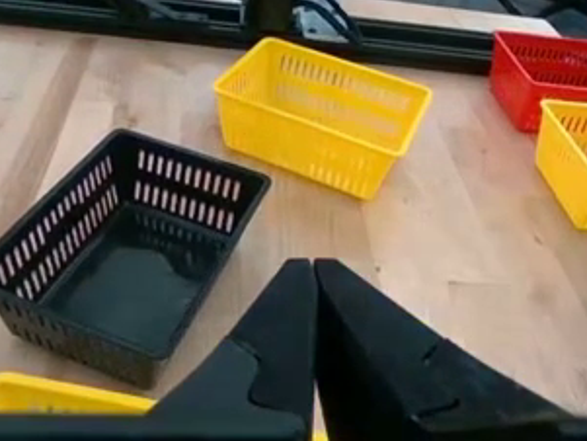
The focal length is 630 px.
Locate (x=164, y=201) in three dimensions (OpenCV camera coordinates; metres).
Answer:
(-0.087, -0.013, 0.418)

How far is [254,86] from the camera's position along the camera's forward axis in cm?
52.9

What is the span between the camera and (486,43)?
0.69 m

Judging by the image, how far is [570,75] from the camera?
657 mm

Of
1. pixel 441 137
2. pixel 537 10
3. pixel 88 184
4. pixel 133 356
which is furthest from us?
pixel 537 10

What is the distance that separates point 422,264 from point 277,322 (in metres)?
0.37

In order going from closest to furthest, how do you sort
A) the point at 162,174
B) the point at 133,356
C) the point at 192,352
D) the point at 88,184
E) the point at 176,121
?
the point at 133,356 < the point at 192,352 < the point at 88,184 < the point at 162,174 < the point at 176,121

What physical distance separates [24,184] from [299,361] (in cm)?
40.5

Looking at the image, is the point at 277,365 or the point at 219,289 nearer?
the point at 277,365

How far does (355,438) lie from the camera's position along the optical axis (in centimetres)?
7.9

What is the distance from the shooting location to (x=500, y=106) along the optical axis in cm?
62.9

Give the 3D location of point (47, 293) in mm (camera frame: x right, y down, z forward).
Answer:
(-142, 42, 357)

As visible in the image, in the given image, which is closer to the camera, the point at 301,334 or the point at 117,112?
the point at 301,334

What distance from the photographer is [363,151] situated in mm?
443

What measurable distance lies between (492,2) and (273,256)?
324.6 centimetres

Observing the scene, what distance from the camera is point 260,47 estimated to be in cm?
52.2

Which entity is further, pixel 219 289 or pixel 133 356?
pixel 219 289

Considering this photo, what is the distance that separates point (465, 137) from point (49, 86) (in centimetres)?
36.9

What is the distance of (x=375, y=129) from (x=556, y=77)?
0.793 feet

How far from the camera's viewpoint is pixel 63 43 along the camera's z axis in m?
0.58

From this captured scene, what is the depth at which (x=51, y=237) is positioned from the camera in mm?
354

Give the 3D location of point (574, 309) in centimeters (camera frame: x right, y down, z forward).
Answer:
(18.3, 5.7, 43.1)

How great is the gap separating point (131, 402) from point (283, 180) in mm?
253
